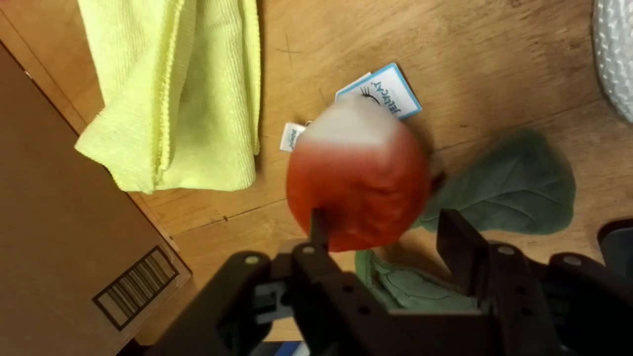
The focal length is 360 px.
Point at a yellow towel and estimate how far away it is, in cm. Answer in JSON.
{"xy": [170, 135], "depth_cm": 19.3}
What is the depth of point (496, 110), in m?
0.193
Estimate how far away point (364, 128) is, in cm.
17.0
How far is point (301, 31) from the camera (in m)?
0.216
